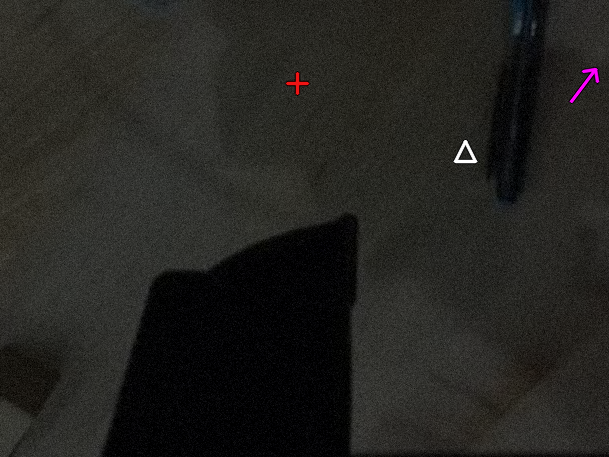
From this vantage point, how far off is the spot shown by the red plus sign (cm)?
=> Seen from the camera, the spot shown by the red plus sign lies at a depth of 29.2 centimetres.
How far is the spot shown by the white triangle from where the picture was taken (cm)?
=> Measured from the camera, the spot shown by the white triangle is 29.8 centimetres away.
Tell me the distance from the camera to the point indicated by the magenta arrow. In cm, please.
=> The estimated depth of the point indicated by the magenta arrow from the camera is 28.2 centimetres.
